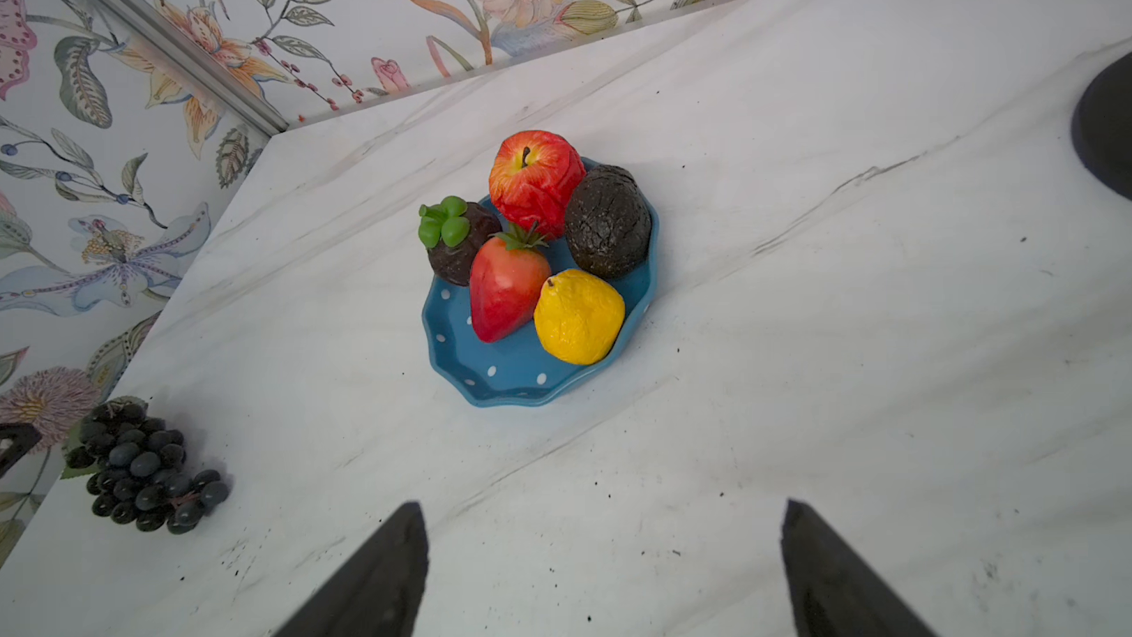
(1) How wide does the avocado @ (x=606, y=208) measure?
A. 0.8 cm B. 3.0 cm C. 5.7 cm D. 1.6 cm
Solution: C. 5.7 cm
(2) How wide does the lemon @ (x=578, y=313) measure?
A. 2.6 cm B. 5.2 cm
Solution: B. 5.2 cm
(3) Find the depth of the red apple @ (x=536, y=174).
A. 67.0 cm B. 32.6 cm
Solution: B. 32.6 cm
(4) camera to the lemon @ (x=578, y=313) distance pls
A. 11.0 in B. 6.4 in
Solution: A. 11.0 in
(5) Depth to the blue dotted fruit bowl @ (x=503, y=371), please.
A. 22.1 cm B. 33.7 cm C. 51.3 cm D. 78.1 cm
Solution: B. 33.7 cm
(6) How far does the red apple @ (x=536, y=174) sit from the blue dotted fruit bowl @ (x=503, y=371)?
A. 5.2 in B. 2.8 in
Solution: A. 5.2 in
